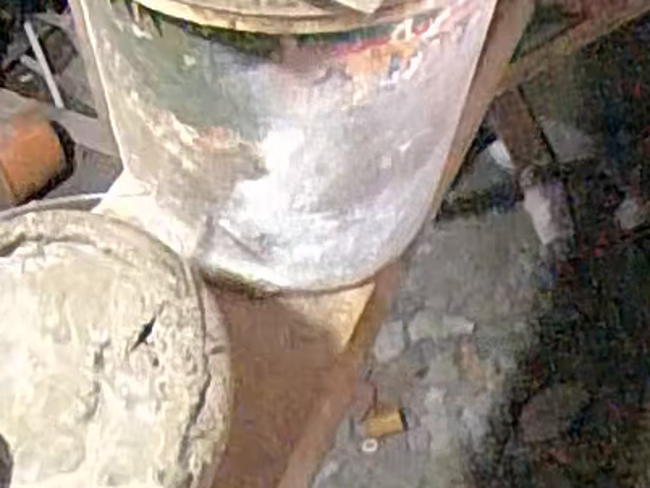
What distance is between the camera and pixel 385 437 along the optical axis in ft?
7.16

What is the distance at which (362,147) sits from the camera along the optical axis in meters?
0.62

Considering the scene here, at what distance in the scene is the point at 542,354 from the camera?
2200 mm

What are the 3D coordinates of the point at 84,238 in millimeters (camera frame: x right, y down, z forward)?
(-155, -4, 624)

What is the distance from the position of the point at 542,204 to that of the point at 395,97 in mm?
1841

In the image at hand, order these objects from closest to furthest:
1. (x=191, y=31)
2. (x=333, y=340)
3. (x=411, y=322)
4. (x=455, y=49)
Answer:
(x=191, y=31) → (x=455, y=49) → (x=333, y=340) → (x=411, y=322)

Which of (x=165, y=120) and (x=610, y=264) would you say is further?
(x=610, y=264)

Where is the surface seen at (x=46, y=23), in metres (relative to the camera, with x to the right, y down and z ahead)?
(-0.682, -0.538, 2.323)

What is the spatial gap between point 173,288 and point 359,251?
0.594 ft

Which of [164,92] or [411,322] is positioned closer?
[164,92]

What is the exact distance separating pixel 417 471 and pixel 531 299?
0.54m

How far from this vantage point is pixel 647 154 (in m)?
2.20

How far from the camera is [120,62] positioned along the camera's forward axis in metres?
0.59

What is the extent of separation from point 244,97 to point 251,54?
41 mm

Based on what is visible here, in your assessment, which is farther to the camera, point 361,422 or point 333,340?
point 361,422

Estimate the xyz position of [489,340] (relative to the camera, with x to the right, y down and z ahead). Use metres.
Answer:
(0.368, 0.214, 2.239)

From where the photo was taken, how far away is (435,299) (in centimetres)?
245.6

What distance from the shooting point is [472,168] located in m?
2.35

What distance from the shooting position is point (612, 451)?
209.3cm

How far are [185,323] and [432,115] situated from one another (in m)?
0.21

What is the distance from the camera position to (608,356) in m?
2.16

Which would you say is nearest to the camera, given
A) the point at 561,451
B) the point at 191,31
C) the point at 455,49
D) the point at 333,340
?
the point at 191,31

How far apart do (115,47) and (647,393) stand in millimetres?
1740
